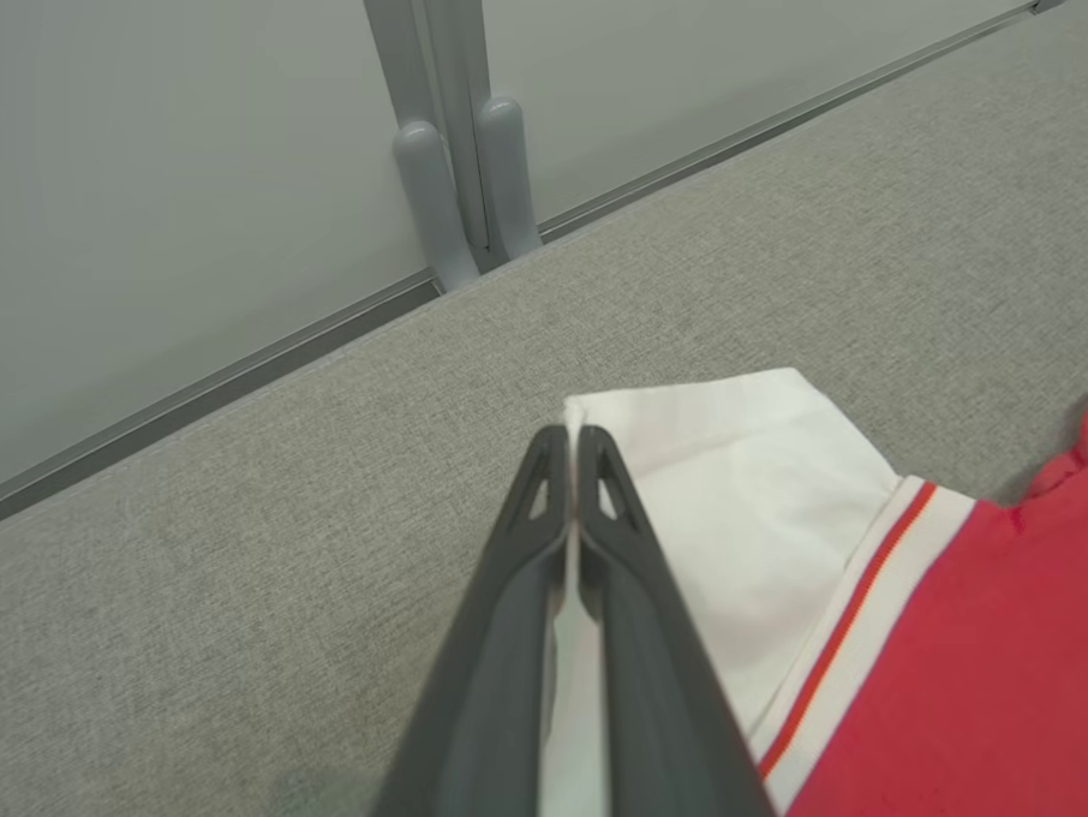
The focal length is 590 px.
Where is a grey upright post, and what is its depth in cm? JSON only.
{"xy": [443, 72], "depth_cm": 42.2}
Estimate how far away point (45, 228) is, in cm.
35.9
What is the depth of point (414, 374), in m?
0.22
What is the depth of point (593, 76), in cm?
48.3
